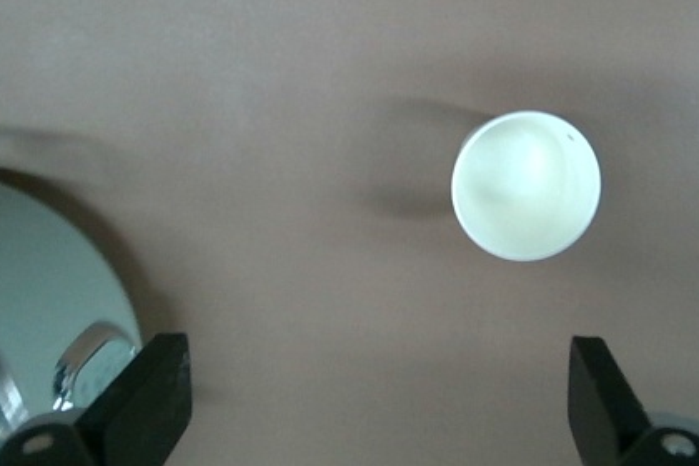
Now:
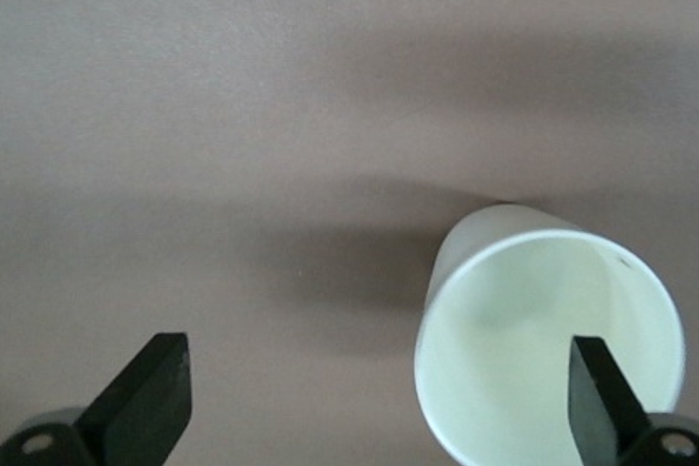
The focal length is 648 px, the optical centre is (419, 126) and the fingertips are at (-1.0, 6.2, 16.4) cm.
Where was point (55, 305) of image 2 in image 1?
[211, 178]
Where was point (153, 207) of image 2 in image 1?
[277, 114]
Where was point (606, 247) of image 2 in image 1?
[560, 126]
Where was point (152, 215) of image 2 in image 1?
[276, 119]
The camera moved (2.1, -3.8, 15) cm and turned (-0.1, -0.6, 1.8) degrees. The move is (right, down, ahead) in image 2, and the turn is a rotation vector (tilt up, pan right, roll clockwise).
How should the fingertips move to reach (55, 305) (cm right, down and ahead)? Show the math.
Same point in image 1: (211, 178)
Lens distortion: small
With the camera's turn undone = (211, 178) rotated by (0.1, 0.6, -1.8) degrees = (220, 183)
Shift in x = 220 - 55 = 165 px
Pixels from centre = 220 - 419 = -199 px
Depth = (focal length * move right - pixels from centre * move ahead) / shift = (648 * 2.1 - (-199) * 15) / 165 = (1360.8 - (-2985)) / 165 = 4345.8 / 165 = 26.3 cm
Right of the camera ≈ -15.0 cm
Down from the camera ≈ 7.3 cm
Offset = (right, down, depth) - fingertips = (-15.0, 7.3, 26.3) - (-1.0, 6.2, 16.4) = (-14.0, 1.1, 9.9) cm
If I closed now, would that point be between the fingertips? no
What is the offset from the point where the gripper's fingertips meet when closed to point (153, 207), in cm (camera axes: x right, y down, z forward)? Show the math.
Same point in image 1: (277, 114)
Lens distortion: small
With the camera's turn undone = (277, 114) rotated by (0.1, 0.6, -1.8) degrees = (284, 117)
Shift in x = 284 - 153 = 131 px
Pixels from centre = 284 - 419 = -135 px
Depth = (focal length * move right - pixels from centre * move ahead) / shift = (648 * 2.1 - (-135) * 15) / 131 = (1360.8 - (-2025)) / 131 = 3385.8 / 131 = 25.8 cm
Right of the camera = (x - centre x) * depth / focal length = (153 - 419) * 25.8 / 648 = -10.6 cm
Down from the camera = (y - centre y) * depth / focal length = (207 - 126) * 25.8 / 648 = 3.2 cm
Offset = (right, down, depth) - fingertips = (-10.6, 3.2, 25.8) - (-1.0, 6.2, 16.4) = (-9.6, -3.0, 9.4) cm
If I closed now, would that point be between the fingertips? no
